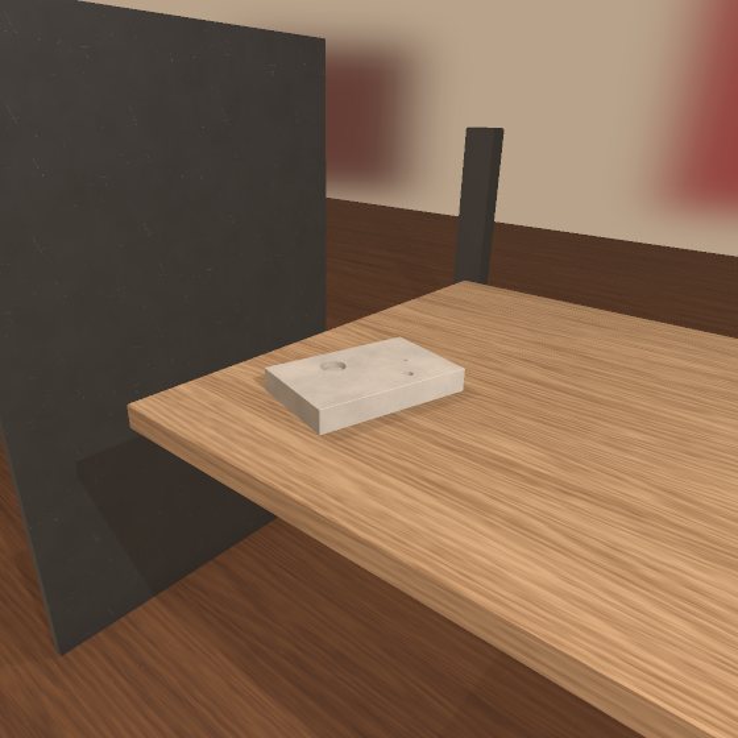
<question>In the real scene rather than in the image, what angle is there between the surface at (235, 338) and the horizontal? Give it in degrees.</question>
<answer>approximately 90°</answer>
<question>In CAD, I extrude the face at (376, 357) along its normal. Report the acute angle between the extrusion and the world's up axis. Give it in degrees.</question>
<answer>approximately 0°</answer>
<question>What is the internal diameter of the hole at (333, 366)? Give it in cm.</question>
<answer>approximately 2.8 cm</answer>
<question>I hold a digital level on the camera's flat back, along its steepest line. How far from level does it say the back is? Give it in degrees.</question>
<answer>approximately 66°</answer>
